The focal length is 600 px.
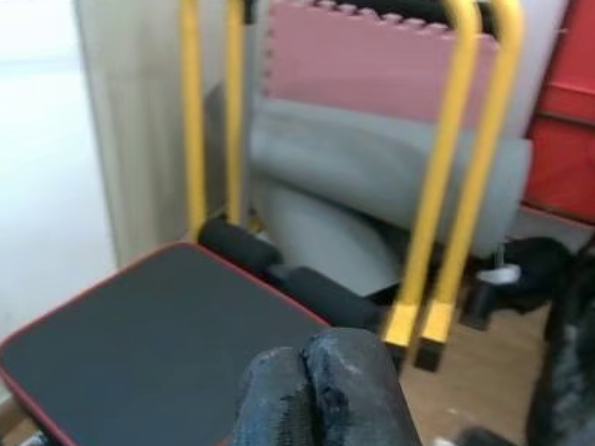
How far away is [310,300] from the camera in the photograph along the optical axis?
2.438ft

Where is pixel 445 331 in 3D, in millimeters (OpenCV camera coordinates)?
(300, 222, 1212)

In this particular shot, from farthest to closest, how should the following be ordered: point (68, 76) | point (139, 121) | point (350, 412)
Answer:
point (139, 121), point (68, 76), point (350, 412)

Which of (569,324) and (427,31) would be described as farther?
(427,31)

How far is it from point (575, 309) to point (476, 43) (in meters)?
0.464

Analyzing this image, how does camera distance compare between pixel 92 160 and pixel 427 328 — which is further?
pixel 427 328

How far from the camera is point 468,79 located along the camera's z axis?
0.978 meters

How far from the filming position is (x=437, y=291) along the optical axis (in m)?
1.269

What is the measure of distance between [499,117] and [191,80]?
55.9 centimetres

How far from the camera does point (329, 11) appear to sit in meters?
1.293

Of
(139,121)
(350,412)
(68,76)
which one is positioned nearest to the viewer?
(350,412)

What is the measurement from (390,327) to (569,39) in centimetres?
64.1

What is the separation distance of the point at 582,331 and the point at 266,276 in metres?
0.537

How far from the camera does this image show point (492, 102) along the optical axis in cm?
102.5

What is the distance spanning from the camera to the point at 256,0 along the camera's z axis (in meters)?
0.976

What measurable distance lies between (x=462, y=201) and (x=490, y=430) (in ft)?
1.400

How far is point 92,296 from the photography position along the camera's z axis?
2.401 feet

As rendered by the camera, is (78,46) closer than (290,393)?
No

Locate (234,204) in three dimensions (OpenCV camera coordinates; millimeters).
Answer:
(-138, -39, 1288)

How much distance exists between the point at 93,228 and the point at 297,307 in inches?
19.88

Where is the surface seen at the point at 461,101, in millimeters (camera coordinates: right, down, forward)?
(268, -199, 1004)

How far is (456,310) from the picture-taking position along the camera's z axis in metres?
1.333

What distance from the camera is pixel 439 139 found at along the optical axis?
105.2cm
